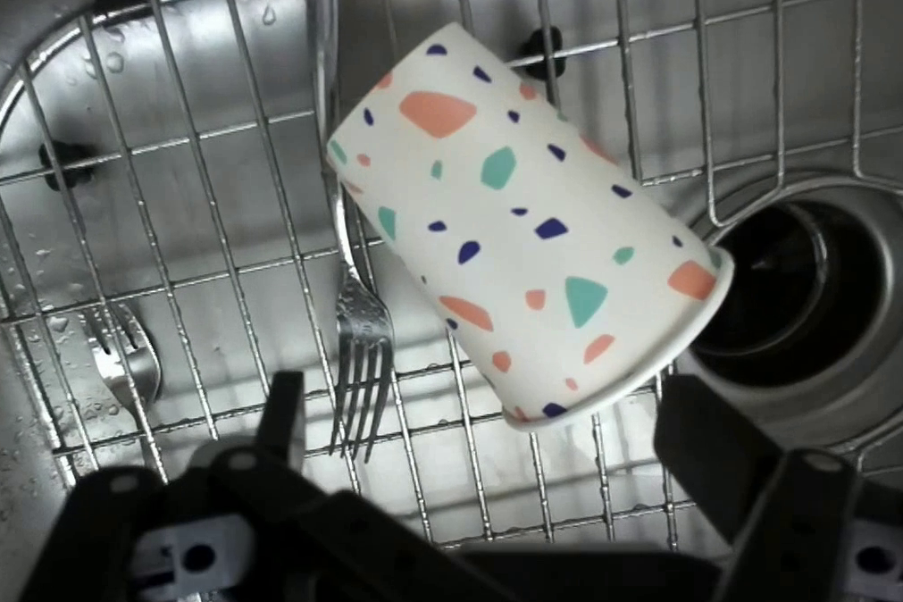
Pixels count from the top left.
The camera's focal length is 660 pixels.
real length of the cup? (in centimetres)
11.2
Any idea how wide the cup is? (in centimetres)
6.6
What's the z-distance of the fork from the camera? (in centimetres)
26.9
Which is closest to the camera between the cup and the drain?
cup
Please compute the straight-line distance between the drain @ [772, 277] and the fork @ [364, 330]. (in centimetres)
22.3
